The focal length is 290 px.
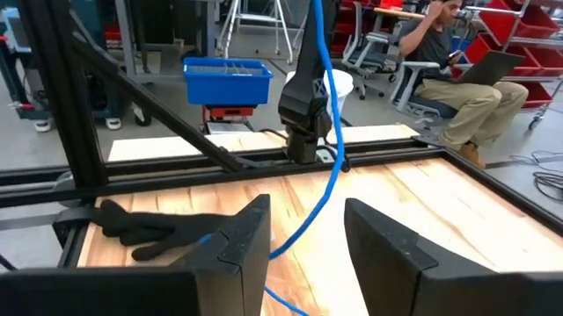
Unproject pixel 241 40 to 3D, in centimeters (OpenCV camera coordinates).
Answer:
(-64.8, -186.4, 445.6)

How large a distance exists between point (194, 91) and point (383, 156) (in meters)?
1.47

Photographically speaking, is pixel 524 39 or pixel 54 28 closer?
pixel 54 28

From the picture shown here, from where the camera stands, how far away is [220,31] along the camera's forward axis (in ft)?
13.68

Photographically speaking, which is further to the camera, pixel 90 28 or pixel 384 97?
pixel 384 97

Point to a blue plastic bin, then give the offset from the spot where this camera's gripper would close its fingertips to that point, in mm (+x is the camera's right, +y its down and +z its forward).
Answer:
(227,79), offset (-358, -520, 1676)

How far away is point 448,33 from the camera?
2034mm

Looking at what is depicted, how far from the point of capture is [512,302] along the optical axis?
39 millimetres

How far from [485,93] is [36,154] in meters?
2.74

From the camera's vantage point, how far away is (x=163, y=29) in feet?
9.21

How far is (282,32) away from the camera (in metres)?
4.79

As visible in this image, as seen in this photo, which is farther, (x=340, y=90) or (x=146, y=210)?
(x=340, y=90)

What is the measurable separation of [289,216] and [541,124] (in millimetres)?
4119

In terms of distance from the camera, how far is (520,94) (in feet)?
5.89

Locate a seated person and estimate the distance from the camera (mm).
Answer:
(447, 62), 1979 mm

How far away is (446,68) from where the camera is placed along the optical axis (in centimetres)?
195.8

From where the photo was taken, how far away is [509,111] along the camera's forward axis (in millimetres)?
1866

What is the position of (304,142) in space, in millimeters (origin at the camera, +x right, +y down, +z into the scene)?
(41, -31, 527)

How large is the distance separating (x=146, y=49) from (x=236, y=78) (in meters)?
1.45
